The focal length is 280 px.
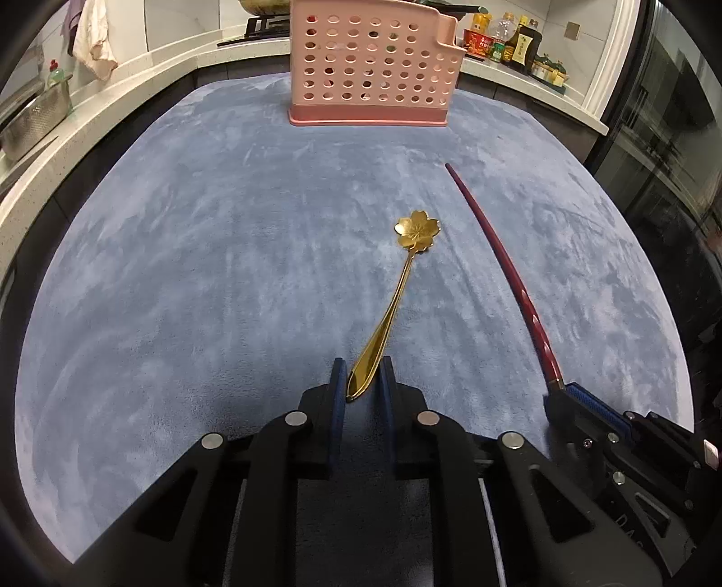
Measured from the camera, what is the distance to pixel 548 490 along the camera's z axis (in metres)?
0.045

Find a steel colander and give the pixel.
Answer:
[32,118]

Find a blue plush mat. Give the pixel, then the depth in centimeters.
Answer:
(225, 235), 16.0 centimeters

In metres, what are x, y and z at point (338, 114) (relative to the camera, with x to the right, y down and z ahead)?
(-0.024, -0.185, 0.244)

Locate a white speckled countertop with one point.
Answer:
[113,104]

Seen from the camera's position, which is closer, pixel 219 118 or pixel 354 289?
pixel 354 289

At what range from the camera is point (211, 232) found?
0.161 m

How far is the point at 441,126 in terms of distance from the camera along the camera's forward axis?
0.281m

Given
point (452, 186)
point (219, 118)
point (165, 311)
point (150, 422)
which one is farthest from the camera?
point (219, 118)

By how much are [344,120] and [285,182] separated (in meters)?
0.120

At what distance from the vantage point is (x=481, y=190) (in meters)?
0.216

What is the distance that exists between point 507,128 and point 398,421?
1.437 feet

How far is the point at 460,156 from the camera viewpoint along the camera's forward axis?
24.4cm

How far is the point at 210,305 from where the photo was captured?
5.29 inches

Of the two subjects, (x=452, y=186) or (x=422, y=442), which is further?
(x=452, y=186)

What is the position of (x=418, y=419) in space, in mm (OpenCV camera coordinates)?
(17, 38, 77)

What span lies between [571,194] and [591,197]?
2.23 inches

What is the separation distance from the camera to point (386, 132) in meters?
0.253

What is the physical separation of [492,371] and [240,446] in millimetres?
123

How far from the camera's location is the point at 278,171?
19.8cm
